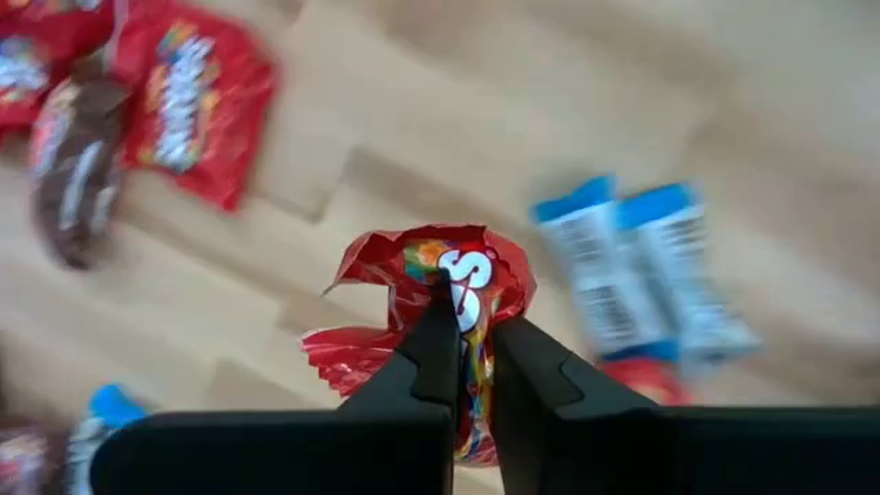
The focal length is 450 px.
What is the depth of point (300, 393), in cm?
23.3
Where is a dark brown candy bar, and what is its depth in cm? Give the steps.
Location: (77, 129)
Edge pixels: (65, 263), (84, 74)
Apparent span = √((84 − 65)² + (263 − 74)²) = 190 px
Actual span ≈ 8.7 cm
Distance from the camera = focal length × actual span / apparent span = 450 × 8.7 / 190 = 20.6 cm
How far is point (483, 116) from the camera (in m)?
0.194
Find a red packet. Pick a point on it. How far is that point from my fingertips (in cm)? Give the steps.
Where the fingertips would meet: pixel (481, 321), depth ≈ 10.9 cm
Red packet: pixel (184, 55), depth ≈ 19.0 cm
Ahead = object depth − fingertip depth = 19.0 − 10.9 = 8.1 cm
Right of the fingertips ≈ -11.9 cm
Down from the fingertips ≈ -10.0 cm
Distance = √(ahead² + right² + down²) = √(8.1² + (-11.9)² + (-10.0)²) = 17.5 cm
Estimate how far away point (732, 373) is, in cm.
21.2
